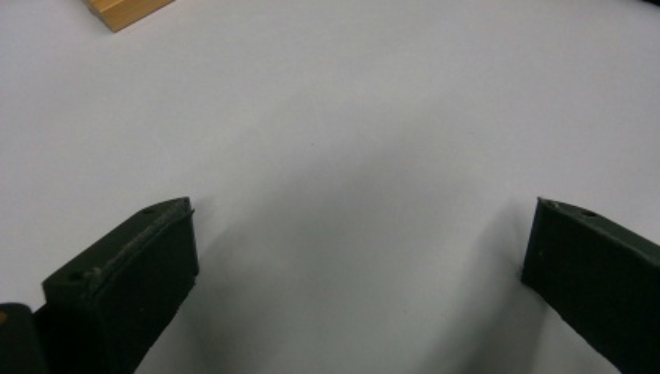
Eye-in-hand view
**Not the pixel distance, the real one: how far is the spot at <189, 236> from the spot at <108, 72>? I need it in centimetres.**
9.9 cm

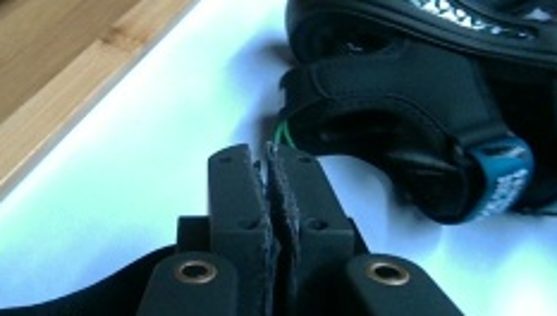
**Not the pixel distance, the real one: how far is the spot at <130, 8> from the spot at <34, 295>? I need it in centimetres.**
15.7 cm

